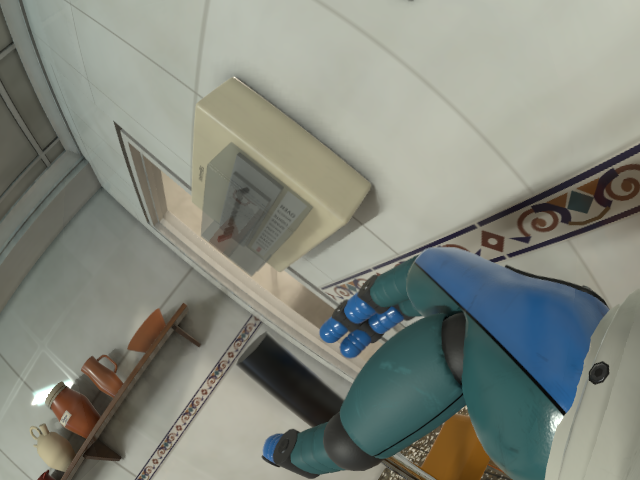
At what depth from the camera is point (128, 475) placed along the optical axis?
4.070 feet

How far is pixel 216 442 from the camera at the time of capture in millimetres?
1489

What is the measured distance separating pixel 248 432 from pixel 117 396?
0.76m

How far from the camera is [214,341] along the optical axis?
5.437ft

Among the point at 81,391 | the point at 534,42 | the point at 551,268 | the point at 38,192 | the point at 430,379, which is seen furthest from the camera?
the point at 81,391

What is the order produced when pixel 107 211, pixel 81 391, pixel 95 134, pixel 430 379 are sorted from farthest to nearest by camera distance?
pixel 107 211 → pixel 81 391 → pixel 95 134 → pixel 430 379

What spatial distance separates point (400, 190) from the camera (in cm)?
39.9

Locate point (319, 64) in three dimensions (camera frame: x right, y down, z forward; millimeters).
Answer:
(-1, -186, 312)

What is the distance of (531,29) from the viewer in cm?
17.2

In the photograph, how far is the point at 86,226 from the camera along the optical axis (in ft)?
5.06

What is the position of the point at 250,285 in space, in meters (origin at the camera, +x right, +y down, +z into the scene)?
(-0.351, 0.229, 1.614)

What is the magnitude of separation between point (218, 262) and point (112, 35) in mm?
1253

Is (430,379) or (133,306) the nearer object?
(430,379)

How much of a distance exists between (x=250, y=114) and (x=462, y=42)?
26.0cm

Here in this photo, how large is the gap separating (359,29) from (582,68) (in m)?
0.20

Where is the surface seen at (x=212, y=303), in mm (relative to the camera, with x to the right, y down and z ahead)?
(-592, 350, 1712)

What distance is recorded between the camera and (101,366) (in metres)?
1.25

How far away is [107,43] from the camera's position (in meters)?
0.47

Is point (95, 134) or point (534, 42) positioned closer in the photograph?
point (534, 42)

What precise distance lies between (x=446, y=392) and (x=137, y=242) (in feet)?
6.21

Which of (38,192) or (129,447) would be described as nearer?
(38,192)

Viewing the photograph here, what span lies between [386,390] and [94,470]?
2064 mm

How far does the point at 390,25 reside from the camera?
0.24 metres
